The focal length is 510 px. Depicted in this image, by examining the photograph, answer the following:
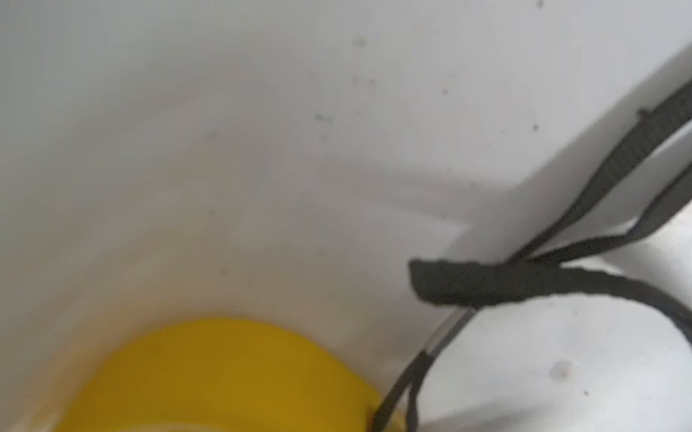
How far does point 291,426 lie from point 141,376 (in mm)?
24

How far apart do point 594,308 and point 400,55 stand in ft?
0.163

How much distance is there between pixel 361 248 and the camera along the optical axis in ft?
0.270

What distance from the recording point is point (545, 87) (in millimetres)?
66

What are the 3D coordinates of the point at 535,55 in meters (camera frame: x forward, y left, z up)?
(0.064, -0.025, 0.020)

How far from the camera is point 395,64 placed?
69 millimetres

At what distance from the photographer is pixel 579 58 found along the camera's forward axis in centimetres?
6.3

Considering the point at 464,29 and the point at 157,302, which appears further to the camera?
the point at 157,302

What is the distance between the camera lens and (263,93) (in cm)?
7.5

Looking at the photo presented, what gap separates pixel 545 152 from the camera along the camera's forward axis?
0.229 ft

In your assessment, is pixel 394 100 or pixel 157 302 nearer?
pixel 394 100

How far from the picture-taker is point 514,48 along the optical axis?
6.5cm

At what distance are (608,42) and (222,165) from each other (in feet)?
0.185

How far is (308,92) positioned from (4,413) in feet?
0.283

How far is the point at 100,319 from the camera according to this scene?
99 mm

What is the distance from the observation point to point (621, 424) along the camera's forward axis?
90 millimetres

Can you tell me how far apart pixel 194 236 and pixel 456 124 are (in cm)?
4.4

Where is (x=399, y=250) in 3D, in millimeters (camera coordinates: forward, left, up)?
(81, -9, -5)

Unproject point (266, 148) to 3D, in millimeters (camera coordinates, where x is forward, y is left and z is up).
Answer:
(79, 10, 9)

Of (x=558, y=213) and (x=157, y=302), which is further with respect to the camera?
(x=157, y=302)

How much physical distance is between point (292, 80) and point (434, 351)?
0.156ft
